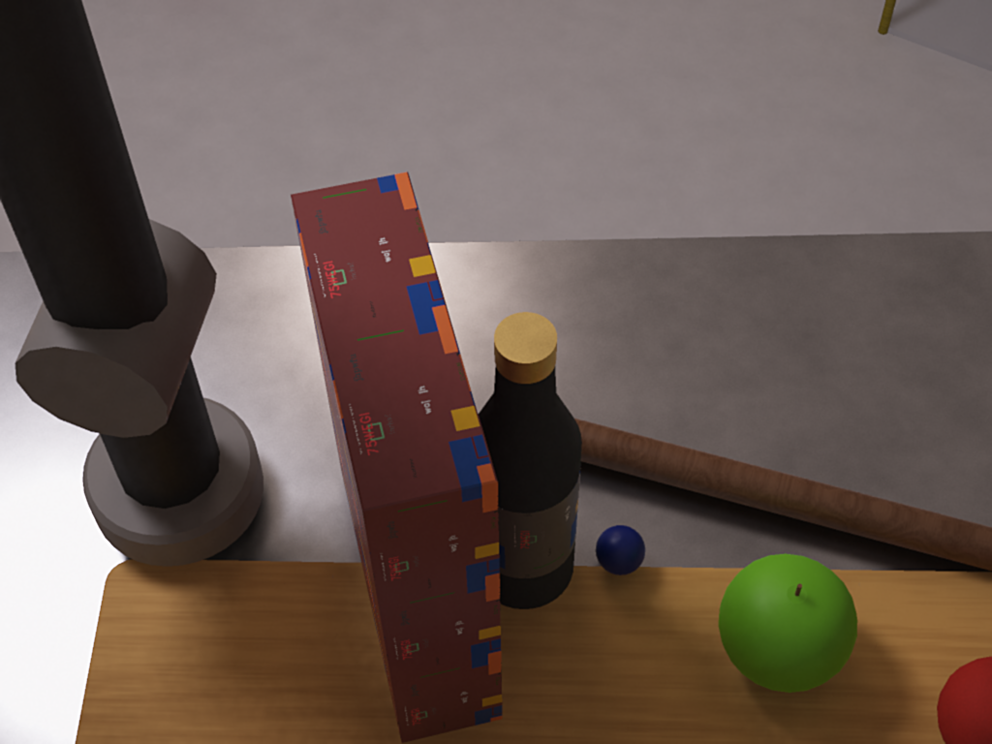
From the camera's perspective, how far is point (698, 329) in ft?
3.320

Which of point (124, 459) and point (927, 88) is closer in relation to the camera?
point (124, 459)

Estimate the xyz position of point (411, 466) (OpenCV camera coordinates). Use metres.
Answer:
(-0.036, 0.040, 0.645)

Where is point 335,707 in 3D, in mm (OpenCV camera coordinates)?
(-91, 190, 863)

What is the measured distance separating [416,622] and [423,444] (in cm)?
11.9

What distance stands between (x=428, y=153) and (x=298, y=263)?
1032 millimetres

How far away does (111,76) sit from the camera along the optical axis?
2.144 meters

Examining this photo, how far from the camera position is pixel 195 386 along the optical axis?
84.6cm

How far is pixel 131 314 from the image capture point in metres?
0.751

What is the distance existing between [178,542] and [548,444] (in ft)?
0.823

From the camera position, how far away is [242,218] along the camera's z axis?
1.993m

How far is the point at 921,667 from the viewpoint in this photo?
872mm

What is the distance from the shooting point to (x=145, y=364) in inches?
29.81

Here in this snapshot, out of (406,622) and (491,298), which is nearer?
(406,622)

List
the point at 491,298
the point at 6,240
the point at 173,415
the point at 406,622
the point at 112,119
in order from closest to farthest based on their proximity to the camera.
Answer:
the point at 112,119, the point at 406,622, the point at 173,415, the point at 491,298, the point at 6,240

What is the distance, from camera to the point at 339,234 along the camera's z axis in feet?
2.355

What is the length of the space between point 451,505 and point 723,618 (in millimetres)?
256
